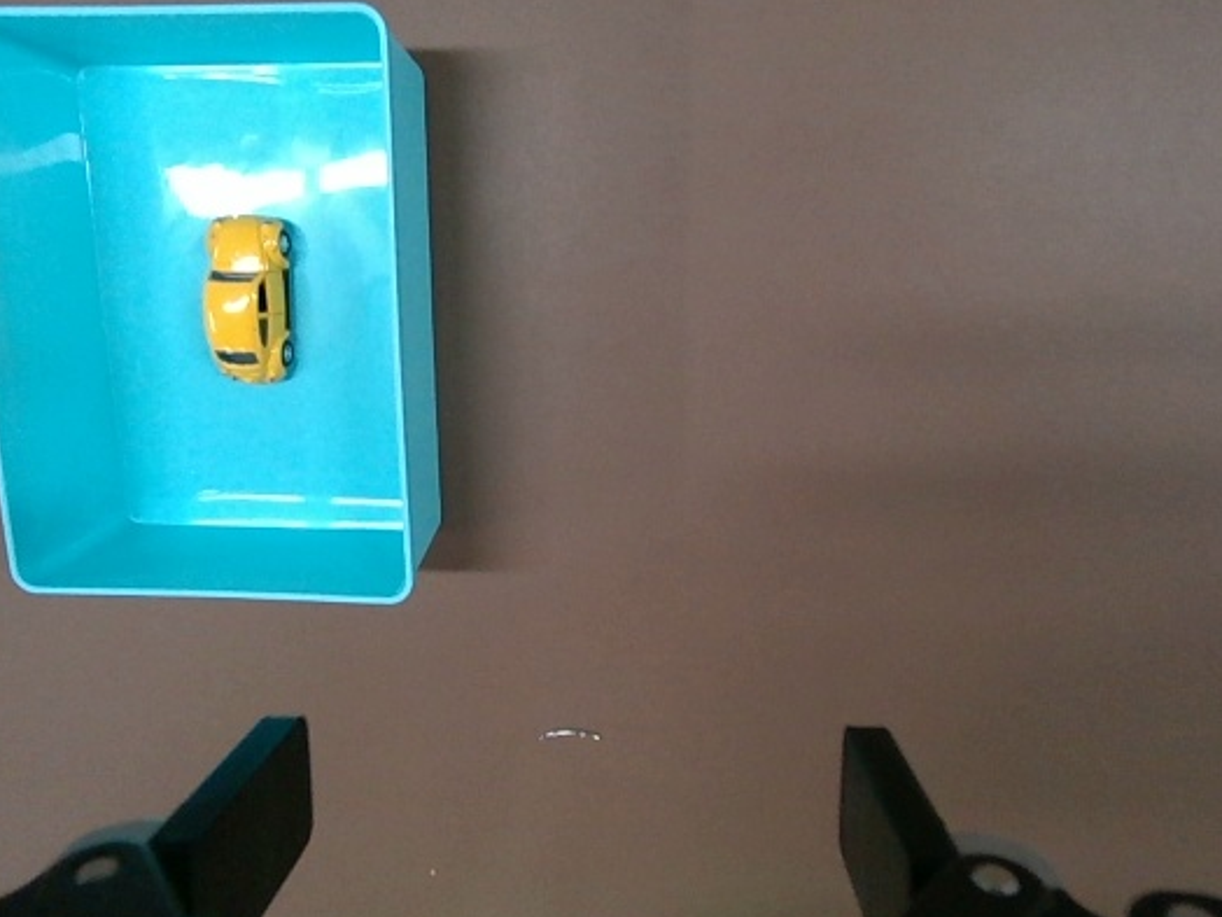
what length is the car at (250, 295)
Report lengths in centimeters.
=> About 10.1 centimeters
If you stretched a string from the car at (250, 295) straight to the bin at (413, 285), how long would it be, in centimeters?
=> About 10.8 centimeters
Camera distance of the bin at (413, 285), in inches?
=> About 20.7 inches
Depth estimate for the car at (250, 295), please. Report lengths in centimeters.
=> About 54.9 centimeters
